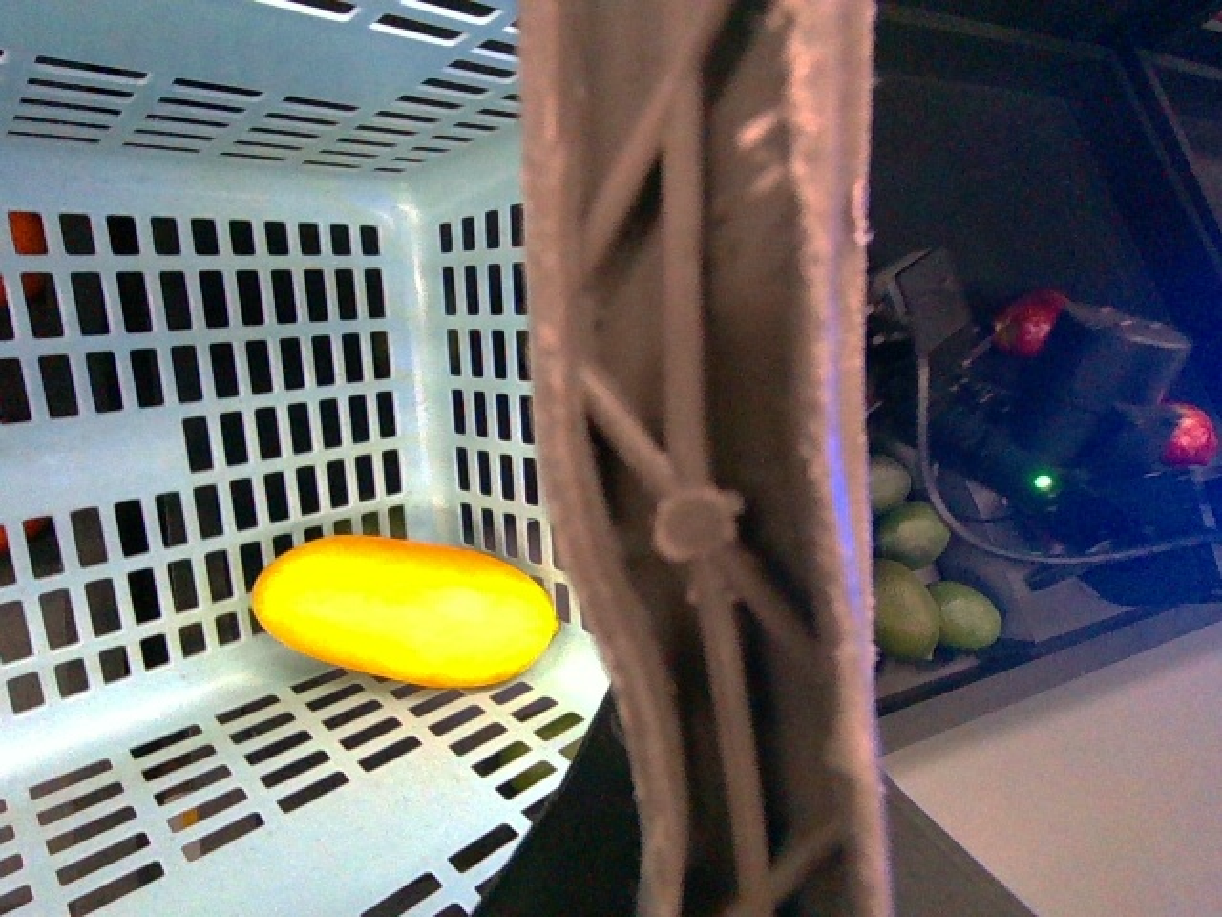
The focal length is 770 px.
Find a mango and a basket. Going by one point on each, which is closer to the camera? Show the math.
Mango: pixel (405, 608), depth ≈ 28.6 cm
Basket: pixel (230, 117), depth ≈ 21.9 cm
Depths: 21.9 < 28.6
Closer: basket
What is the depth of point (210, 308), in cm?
28.1
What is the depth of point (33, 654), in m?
0.270
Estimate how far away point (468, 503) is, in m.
0.337
